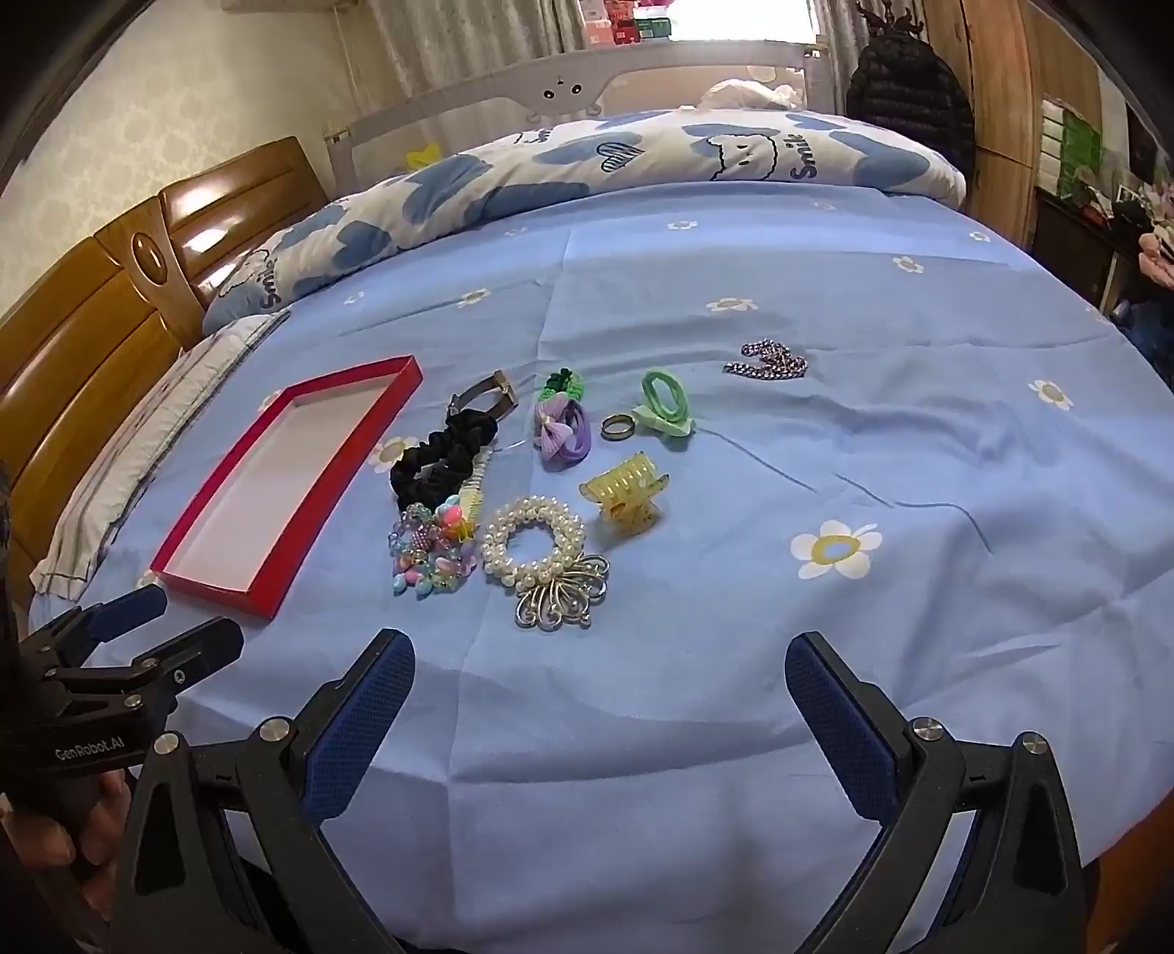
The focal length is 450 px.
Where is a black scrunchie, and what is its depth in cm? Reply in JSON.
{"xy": [450, 448], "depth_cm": 29.8}
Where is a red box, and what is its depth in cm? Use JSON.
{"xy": [287, 472], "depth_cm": 35.7}
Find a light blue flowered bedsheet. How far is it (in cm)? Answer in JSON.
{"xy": [955, 498], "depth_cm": 19.3}
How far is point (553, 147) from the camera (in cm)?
75.8
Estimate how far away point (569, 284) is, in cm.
48.8
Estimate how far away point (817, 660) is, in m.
0.091
